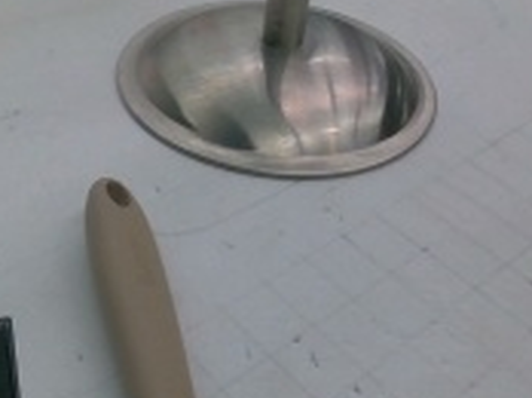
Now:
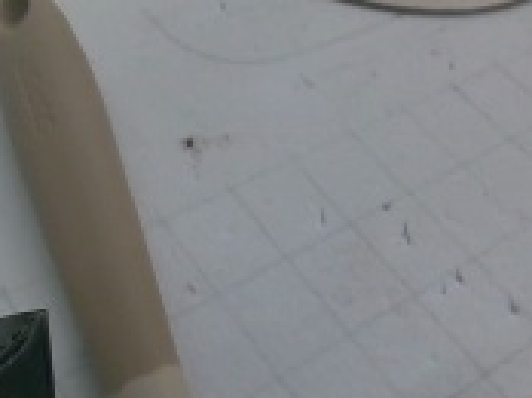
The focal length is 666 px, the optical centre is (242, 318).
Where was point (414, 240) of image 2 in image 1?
[320, 363]
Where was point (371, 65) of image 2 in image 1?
[277, 225]
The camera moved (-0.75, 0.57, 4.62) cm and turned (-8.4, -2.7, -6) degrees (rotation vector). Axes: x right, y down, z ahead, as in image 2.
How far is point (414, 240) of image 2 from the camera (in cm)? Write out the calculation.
Same point in image 1: (320, 363)
Lens distortion: small
Corrected for the turn = (320, 363) rotated by (8.4, 2.7, 6) degrees = (352, 275)
Parallax in x = 352 - 414 = -62 px
Pixels from centre = 352 - 242 = 110 px
Depth = (focal length * move right - pixels from centre * move ahead) / parallax = (666 * (-0.75) - 110 * 4.62) / (-62) = (-499.5 - 508.2) / (-62) = -1007.7 / (-62) = 16.3 cm
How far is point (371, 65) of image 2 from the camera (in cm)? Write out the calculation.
Same point in image 1: (277, 225)
Lens distortion: small
Corrected for the turn = (277, 225) rotated by (8.4, 2.7, 6) degrees = (325, 128)
Parallax in y = 128 - 65 = 63 px
Pixels from centre = 128 - 318 = -190 px
Depth = (focal length * move down - pixels from centre * move ahead) / parallax = (666 * 0.57 - (-190) * 4.62) / 63 = (379.62 - (-877.8)) / 63 = 1257.42 / 63 = 20.0 cm
